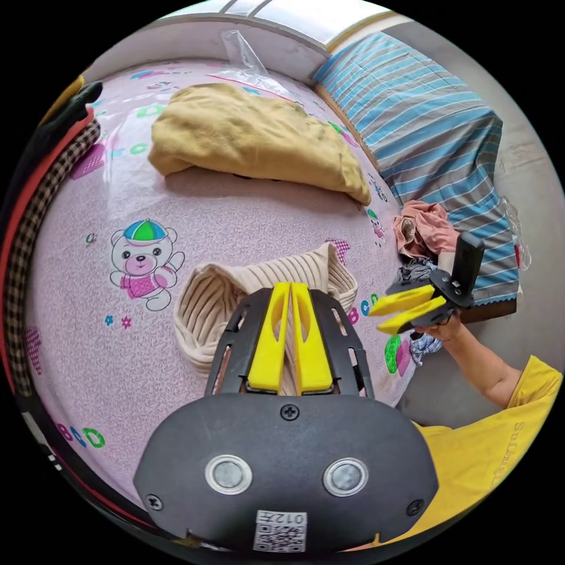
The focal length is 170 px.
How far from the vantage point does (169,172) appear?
21.9 cm

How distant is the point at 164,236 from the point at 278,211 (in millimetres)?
229

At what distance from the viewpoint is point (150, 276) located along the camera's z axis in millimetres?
197

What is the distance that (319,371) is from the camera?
67 mm

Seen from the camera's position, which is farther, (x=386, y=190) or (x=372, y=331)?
(x=386, y=190)

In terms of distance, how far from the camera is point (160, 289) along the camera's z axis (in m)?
0.203

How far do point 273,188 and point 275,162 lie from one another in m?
0.066

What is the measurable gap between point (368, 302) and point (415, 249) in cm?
47.3

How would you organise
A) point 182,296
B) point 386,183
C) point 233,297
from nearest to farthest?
point 182,296
point 233,297
point 386,183

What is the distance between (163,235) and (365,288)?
487 mm

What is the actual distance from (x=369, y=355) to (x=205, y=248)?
471 millimetres

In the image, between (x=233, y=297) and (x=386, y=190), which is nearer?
(x=233, y=297)

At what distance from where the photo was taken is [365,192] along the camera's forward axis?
46.6 cm

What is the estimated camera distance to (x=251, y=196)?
0.310 m

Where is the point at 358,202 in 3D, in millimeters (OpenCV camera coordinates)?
(273, -317, 537)

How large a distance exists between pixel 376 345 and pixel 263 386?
0.485 meters

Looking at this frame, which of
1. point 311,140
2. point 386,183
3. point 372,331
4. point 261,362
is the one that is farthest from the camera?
point 386,183

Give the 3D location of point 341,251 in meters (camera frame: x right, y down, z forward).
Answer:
(0.150, -0.096, 0.418)

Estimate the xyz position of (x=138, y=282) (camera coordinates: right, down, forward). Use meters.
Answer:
(-0.213, -0.007, 0.186)

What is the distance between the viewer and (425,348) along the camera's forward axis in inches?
22.61

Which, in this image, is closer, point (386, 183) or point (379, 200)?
point (379, 200)

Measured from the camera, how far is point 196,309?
208 mm

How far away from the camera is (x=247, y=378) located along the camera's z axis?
6.4 cm
